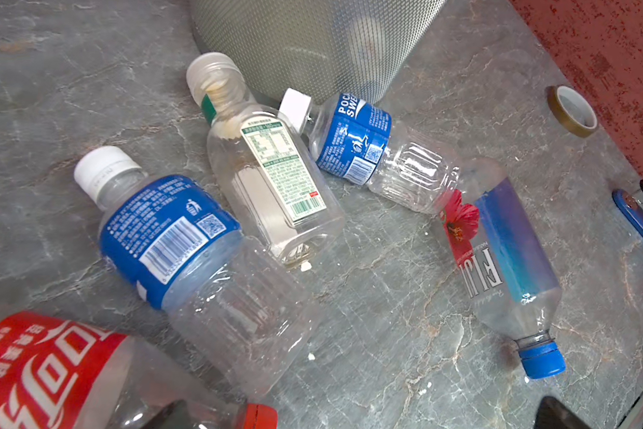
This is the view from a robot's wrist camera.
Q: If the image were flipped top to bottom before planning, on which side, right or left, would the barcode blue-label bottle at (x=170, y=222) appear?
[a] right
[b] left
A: b
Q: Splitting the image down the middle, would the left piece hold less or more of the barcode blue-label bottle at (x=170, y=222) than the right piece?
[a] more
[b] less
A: a
